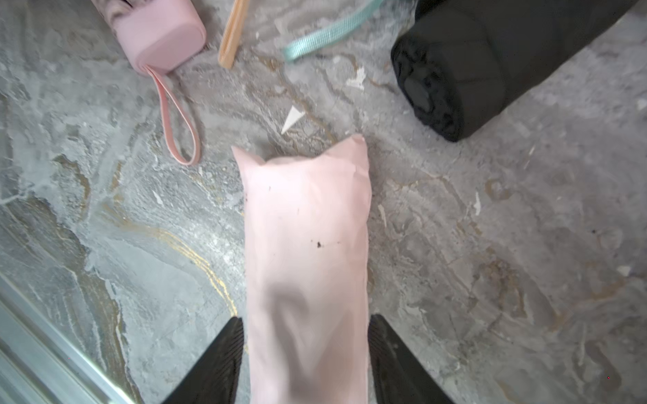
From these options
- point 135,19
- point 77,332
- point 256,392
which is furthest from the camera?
point 77,332

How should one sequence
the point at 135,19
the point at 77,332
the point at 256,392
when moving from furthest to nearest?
1. the point at 77,332
2. the point at 135,19
3. the point at 256,392

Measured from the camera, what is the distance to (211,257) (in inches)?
6.26

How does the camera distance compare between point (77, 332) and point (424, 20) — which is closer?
point (424, 20)

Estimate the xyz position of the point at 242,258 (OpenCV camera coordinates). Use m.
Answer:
(-0.057, 0.037, 0.157)

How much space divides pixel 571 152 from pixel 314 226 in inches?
6.22

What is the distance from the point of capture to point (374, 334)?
3.64 inches

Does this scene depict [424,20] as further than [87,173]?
No

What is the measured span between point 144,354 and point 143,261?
6.3 centimetres

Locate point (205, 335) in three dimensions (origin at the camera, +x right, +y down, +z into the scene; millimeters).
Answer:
(-83, 88, 158)

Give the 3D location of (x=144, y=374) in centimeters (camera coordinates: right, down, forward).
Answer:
(-13.1, 11.7, 16.1)

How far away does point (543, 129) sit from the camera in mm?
146

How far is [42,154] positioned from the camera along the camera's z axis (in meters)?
0.17

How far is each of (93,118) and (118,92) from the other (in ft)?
0.09

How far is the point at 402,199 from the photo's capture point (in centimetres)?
15.1

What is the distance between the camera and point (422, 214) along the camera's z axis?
150mm

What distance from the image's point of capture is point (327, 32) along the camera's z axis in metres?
0.14

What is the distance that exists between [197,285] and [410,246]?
0.483 feet

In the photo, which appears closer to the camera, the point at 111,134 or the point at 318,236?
the point at 318,236

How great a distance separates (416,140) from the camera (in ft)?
0.50

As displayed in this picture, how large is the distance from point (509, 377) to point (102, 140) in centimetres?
31.6

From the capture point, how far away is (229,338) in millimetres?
79

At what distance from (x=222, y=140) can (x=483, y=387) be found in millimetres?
221
